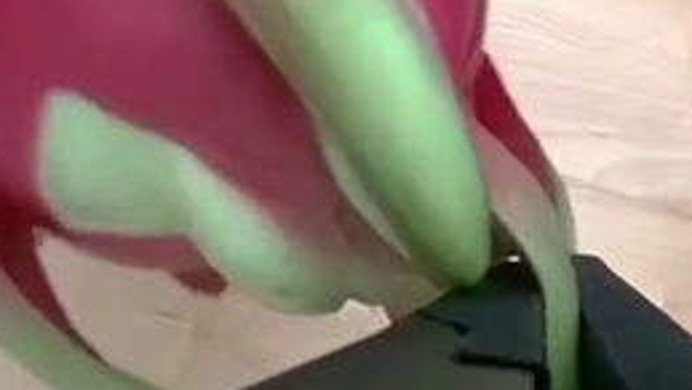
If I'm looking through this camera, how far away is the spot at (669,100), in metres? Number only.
0.253

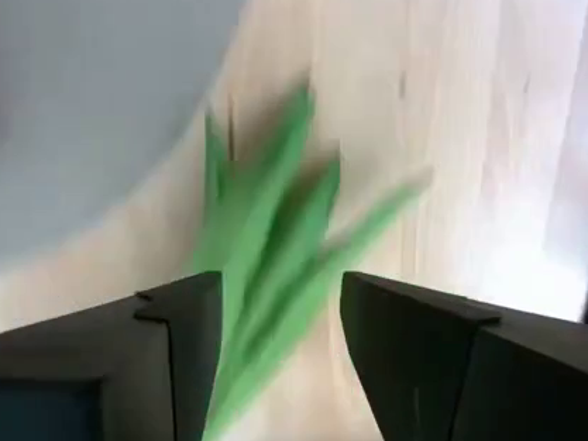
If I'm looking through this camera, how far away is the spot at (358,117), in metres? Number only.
0.233

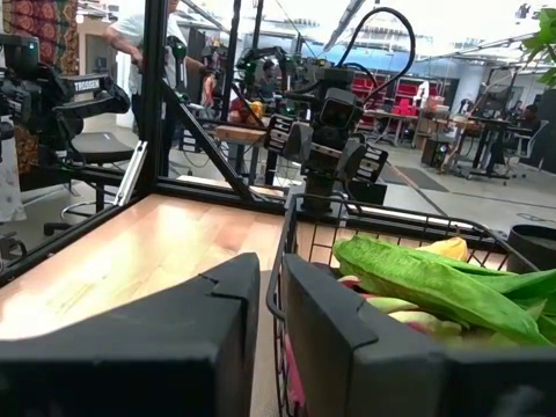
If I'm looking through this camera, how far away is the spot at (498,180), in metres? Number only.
4.695

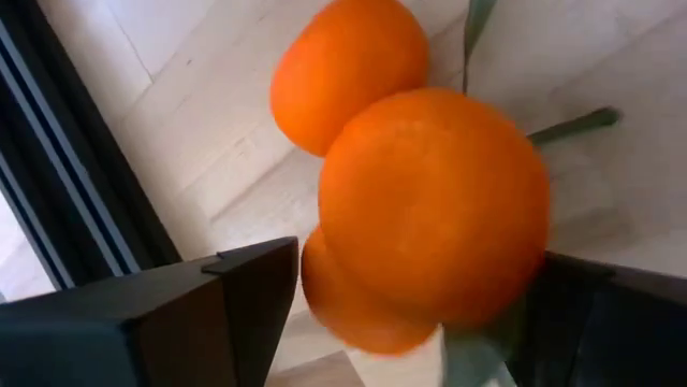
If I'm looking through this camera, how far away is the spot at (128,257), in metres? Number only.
0.143

